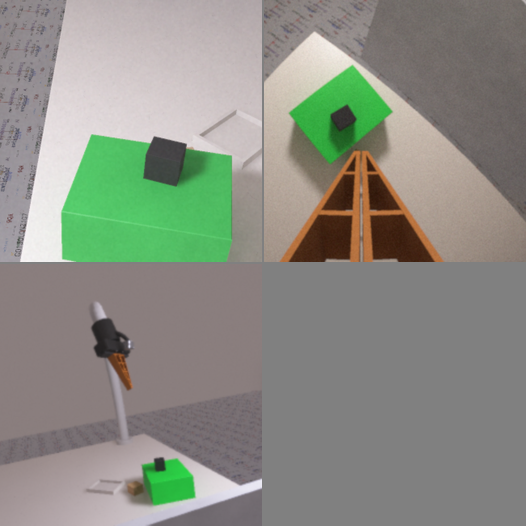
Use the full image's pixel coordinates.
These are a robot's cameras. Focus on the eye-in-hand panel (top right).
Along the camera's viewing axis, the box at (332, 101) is 0.366 meters out.
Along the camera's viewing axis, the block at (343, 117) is 0.337 meters out.
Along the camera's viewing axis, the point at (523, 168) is 0.964 meters out.
